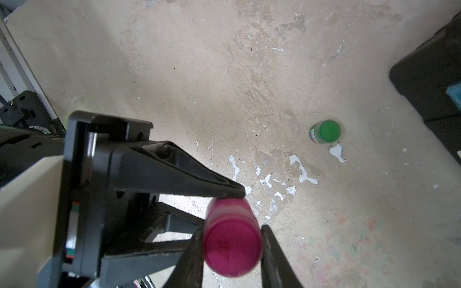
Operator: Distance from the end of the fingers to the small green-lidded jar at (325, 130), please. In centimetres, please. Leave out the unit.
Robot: 21.9
